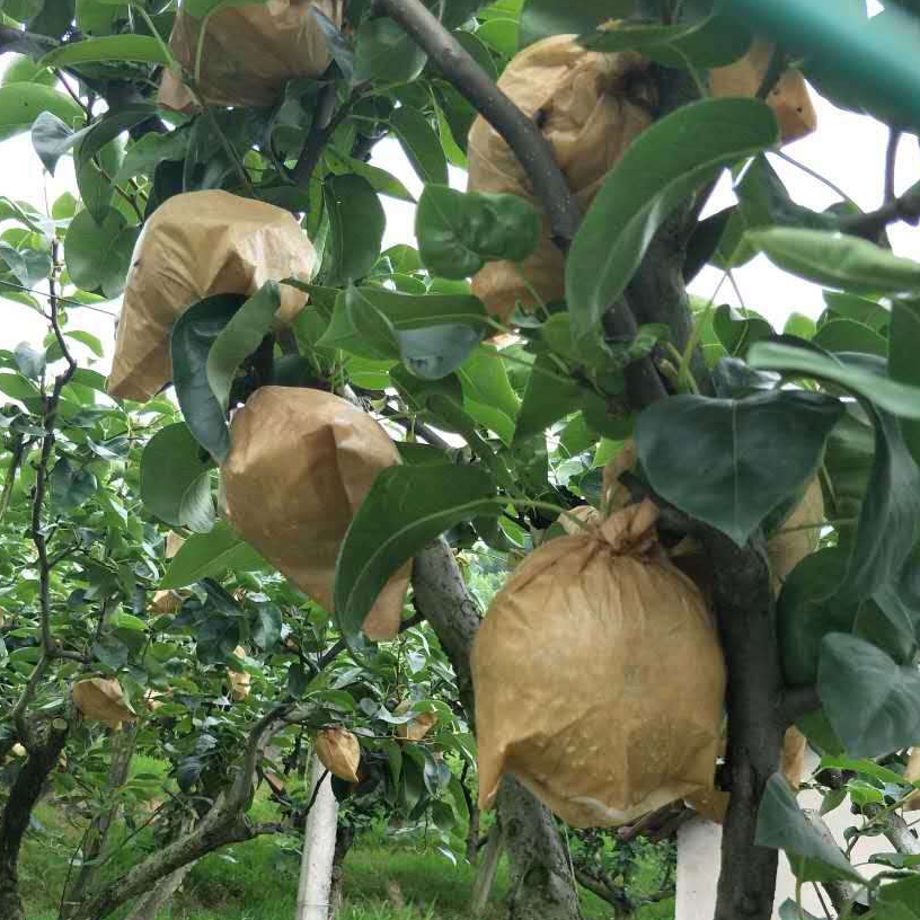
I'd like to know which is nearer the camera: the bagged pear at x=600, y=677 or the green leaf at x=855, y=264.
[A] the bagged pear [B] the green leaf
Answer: B
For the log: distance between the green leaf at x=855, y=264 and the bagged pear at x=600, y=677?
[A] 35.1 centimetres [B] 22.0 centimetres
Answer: A
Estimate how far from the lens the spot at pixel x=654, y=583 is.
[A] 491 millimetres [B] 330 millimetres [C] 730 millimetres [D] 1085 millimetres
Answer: D
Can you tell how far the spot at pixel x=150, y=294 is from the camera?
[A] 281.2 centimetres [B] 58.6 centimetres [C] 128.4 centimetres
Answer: C
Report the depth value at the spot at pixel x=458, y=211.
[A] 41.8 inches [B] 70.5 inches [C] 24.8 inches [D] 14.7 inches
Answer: A
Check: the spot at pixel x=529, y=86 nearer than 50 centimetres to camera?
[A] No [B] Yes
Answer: A
